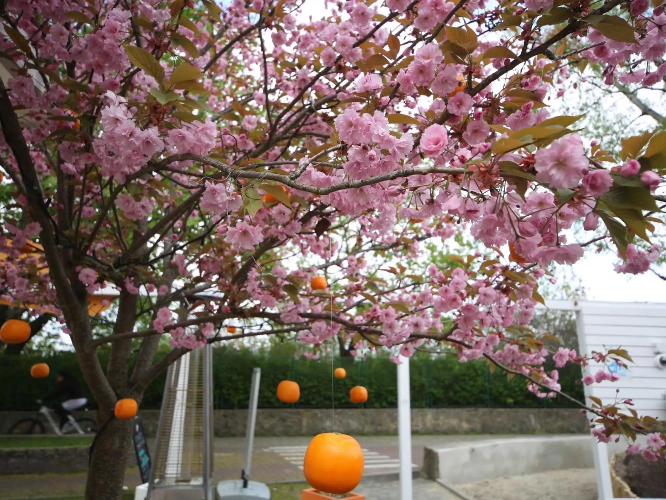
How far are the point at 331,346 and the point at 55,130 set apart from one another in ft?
6.69

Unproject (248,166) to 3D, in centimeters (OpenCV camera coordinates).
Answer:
(-26, -25, 150)

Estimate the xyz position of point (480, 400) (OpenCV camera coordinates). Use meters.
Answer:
(3.51, 3.59, 11.91)

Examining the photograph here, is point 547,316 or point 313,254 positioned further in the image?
point 547,316

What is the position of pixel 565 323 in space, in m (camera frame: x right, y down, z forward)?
(7.62, 2.42, 16.47)

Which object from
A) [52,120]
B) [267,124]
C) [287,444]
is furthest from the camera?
[287,444]

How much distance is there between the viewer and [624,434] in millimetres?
2620

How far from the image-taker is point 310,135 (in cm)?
301

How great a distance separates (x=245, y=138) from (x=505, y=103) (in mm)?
1911

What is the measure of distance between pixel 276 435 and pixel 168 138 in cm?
992

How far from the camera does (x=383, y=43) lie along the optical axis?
9.57 ft

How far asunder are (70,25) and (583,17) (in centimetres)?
243

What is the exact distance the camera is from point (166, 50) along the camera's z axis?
1.98 m

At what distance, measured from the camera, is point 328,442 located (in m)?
1.71

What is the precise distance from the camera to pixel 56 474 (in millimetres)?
6506

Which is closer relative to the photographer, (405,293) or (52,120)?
(52,120)

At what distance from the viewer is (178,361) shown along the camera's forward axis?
3.99 meters

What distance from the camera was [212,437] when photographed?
384cm

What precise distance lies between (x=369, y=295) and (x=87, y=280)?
1.61 meters

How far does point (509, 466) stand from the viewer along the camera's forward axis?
8.02 m

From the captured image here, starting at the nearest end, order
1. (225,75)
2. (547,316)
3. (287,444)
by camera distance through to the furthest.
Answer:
(225,75) < (287,444) < (547,316)

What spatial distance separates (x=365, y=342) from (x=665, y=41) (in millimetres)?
3121

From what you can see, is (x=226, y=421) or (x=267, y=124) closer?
(x=267, y=124)
